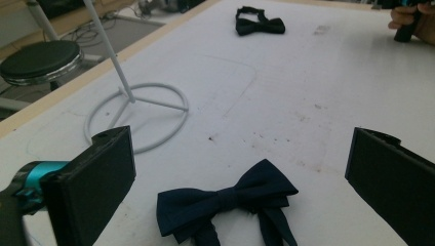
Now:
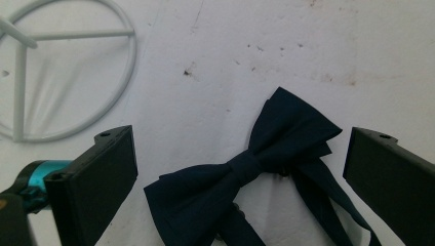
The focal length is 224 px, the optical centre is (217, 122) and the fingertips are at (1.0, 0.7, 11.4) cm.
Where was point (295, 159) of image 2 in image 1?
[262, 201]
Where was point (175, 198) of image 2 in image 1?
[176, 202]
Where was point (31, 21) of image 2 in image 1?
[135, 91]
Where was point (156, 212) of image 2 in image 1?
[161, 208]
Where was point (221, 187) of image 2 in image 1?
[206, 202]
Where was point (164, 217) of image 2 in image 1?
[164, 212]
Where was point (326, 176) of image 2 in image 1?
[282, 222]
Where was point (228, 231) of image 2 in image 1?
[201, 238]
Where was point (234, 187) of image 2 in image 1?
[215, 205]
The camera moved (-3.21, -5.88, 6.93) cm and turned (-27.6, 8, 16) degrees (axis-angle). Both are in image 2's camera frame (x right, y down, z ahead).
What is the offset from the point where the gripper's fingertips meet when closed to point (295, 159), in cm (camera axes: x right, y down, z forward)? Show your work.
Same point in image 1: (262, 201)
Lens distortion: small
With the camera's turn undone = (262, 201) rotated by (27.6, -8, -16) degrees = (233, 80)
Disparity in y = 80 - 159 = -79 px
Pixels from centre = 80 - 122 = -42 px
Depth = (focal length × move down - pixels from centre × move ahead) / disparity = (224 × (-5.88) - (-42) × 6.93) / (-79) = (-1317.12 - (-291.06)) / (-79) = -1026.06 / (-79) = 13.0 cm
Right of the camera = (x - centre x) × depth / focal length = (295 - 217) × 13.0 / 224 = 4.5 cm
Down from the camera = (y - centre y) × depth / focal length = (159 - 122) × 13.0 / 224 = 2.1 cm
From the fingertips = (right, down, depth) - fingertips = (4.5, 2.1, 13.0) - (1.0, 0.7, 11.4) = (3.5, 1.4, 1.6) cm
Is that point where the fingertips would close? no
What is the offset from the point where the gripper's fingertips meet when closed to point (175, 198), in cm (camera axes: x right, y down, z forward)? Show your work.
Same point in image 1: (176, 202)
Lens distortion: small
With the camera's turn undone = (176, 202) rotated by (27.6, -8, -16) degrees = (154, 105)
Disparity in y = 105 - 198 = -93 px
Pixels from centre = 105 - 122 = -17 px
Depth = (focal length × move down - pixels from centre × move ahead) / disparity = (224 × (-5.88) - (-17) × 6.93) / (-93) = (-1317.12 - (-117.81)) / (-93) = -1199.31 / (-93) = 12.9 cm
Right of the camera = (x - centre x) × depth / focal length = (175 - 217) × 12.9 / 224 = -2.4 cm
Down from the camera = (y - centre y) × depth / focal length = (198 - 122) × 12.9 / 224 = 4.4 cm
From the fingertips = (right, down, depth) - fingertips = (-2.4, 4.4, 12.9) - (1.0, 0.7, 11.4) = (-3.4, 3.7, 1.5) cm
Is that point where the fingertips would close? no
